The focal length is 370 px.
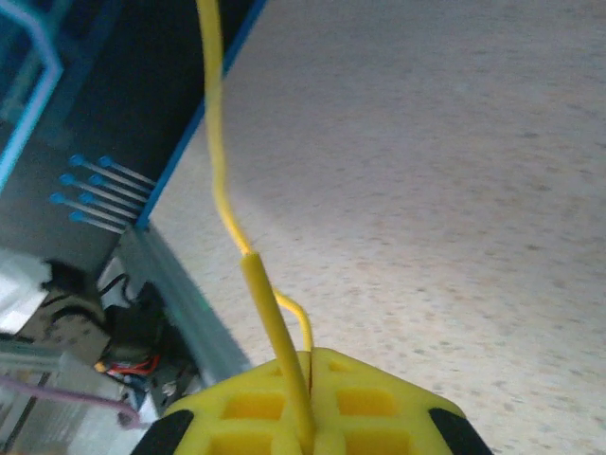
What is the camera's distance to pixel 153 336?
1.382 ft

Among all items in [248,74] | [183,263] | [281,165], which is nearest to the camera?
[281,165]

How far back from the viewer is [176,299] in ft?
1.547

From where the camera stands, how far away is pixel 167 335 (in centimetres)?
43.3

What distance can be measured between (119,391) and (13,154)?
0.397 metres

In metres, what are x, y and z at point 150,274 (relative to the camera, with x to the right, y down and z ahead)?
(-0.231, 0.065, 0.554)

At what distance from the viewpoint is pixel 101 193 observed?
0.658 metres

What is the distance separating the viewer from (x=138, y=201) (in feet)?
2.293

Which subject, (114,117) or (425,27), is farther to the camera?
(114,117)

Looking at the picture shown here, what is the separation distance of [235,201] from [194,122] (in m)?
0.306

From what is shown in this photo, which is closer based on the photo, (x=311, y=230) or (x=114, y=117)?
(x=311, y=230)

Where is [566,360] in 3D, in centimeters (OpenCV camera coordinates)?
(12.9, 6.3, 18.0)

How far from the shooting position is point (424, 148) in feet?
0.938

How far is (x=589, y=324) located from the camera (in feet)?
0.587

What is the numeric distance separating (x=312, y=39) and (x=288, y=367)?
48.4 cm

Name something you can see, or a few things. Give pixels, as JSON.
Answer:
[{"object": "cable", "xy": [270, 322]}]

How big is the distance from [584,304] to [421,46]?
9.83 inches

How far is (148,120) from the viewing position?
656mm
